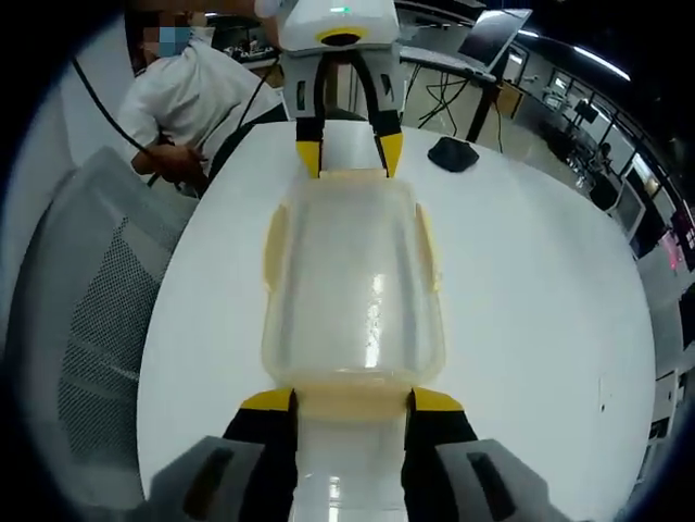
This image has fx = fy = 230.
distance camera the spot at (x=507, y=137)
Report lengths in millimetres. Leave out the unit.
2032
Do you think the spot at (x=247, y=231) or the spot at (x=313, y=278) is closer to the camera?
spot at (x=313, y=278)
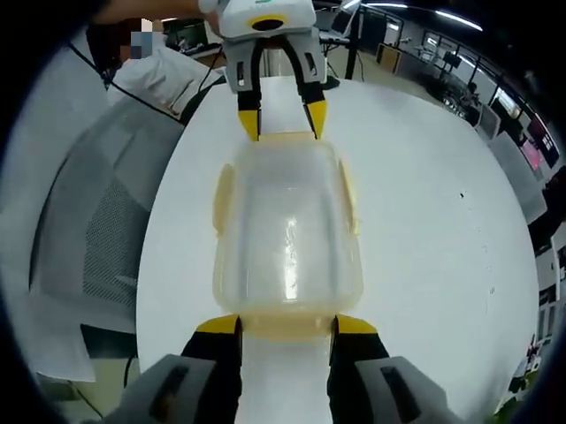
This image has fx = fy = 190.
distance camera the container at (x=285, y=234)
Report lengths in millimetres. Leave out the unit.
199
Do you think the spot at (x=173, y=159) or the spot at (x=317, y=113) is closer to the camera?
spot at (x=317, y=113)
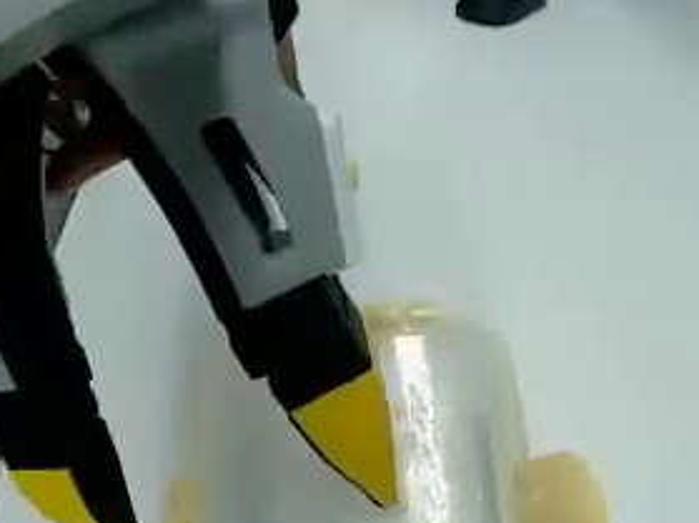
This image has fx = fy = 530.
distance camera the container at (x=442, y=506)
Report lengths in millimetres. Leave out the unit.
203
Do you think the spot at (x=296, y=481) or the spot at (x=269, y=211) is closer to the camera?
spot at (x=269, y=211)
